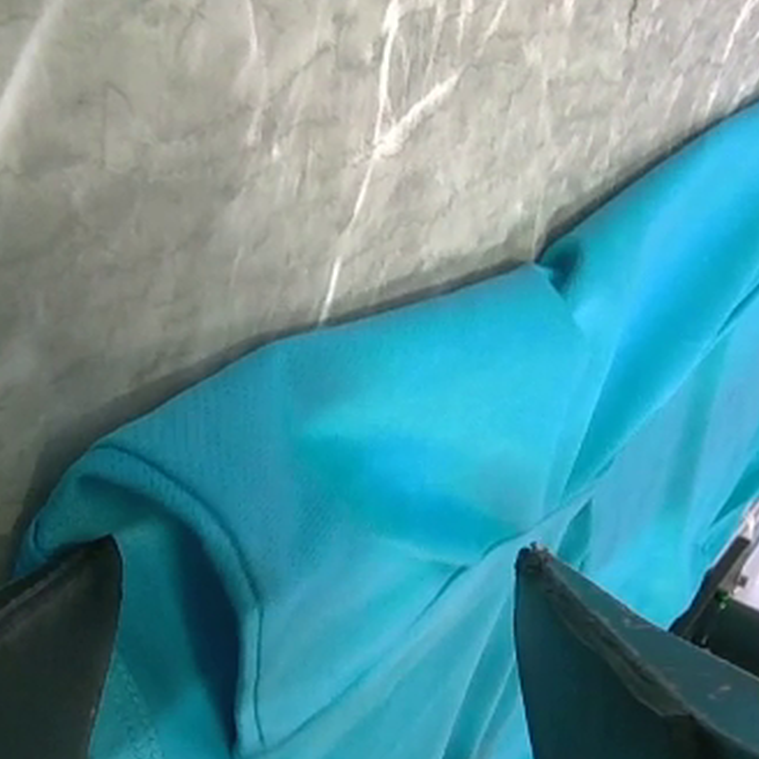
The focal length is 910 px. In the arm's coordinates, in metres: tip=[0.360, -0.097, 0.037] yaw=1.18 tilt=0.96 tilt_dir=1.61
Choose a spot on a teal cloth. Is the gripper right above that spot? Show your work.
Teal cloth: pixel (320, 514)
Where the gripper would land: (229, 523)
Offset right in the picture ≈ 0.024 m
Offset up in the picture ≈ -0.011 m
Picture right, in the arm's axes = (cos(yaw), sin(yaw)) = (cos(1.18), sin(1.18)) = (0.381, 0.925)
Picture up, in the arm's axes = (-sin(yaw), cos(yaw)) = (-0.925, 0.381)
Move = offset right · picture right + offset up · picture up = 0.024 · (0.381, 0.925) + (-0.011) · (-0.925, 0.381) = (0.019, 0.018) m
Goal = tip + move = (0.360, -0.097) + (0.019, 0.018) = (0.379, -0.079) m
Length of the move = √(0.019² + 0.018²) = 0.026 m
Lined up (within 0.02 m)? 0.026 ≥ 0.02, so no
